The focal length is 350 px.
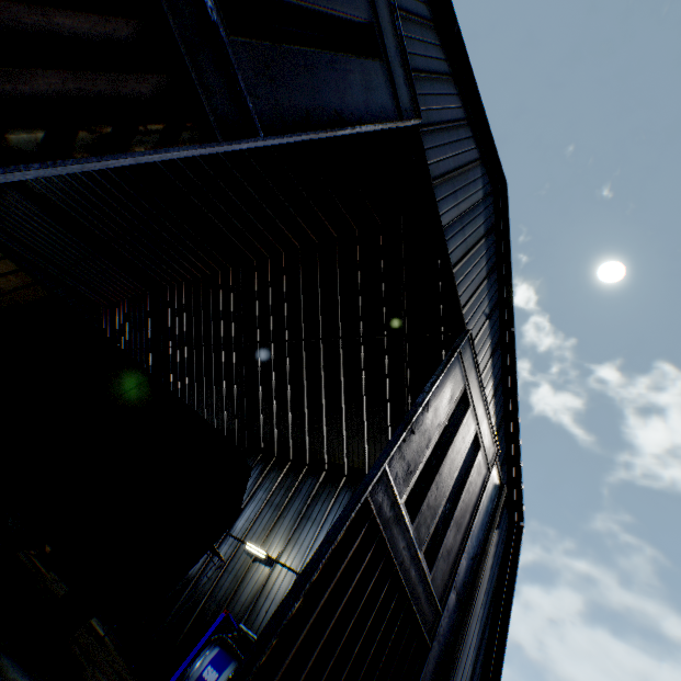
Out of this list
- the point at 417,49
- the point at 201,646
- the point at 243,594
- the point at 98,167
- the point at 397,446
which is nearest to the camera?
the point at 98,167

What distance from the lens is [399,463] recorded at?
23.3 ft

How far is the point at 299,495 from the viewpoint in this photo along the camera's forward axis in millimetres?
19376

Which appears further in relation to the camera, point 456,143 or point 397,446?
point 456,143

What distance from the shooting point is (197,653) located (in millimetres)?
11577

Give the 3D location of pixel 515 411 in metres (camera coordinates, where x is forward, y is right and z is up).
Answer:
(13.52, 6.73, -2.74)

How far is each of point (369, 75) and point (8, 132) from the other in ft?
20.4

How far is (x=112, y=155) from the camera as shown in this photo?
10.7ft

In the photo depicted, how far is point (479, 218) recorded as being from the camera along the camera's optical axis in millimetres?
12034

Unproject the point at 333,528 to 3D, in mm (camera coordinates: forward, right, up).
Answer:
(5652, -105, -3007)

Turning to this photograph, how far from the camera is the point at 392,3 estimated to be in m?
7.56

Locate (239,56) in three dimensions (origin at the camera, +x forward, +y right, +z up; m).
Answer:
(4.48, -1.30, 3.65)

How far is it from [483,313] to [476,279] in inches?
47.4

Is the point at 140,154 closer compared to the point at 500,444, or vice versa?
the point at 140,154

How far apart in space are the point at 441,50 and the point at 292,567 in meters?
20.5

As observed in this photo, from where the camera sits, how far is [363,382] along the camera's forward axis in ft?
59.2

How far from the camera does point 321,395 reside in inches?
782

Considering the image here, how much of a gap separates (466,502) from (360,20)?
11396mm

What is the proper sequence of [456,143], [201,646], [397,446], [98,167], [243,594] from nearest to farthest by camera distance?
[98,167]
[397,446]
[456,143]
[201,646]
[243,594]

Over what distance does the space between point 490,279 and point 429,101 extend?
244 inches

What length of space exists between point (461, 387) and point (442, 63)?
9.31 m

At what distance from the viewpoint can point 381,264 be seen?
17.2 meters

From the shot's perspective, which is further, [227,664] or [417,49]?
[227,664]
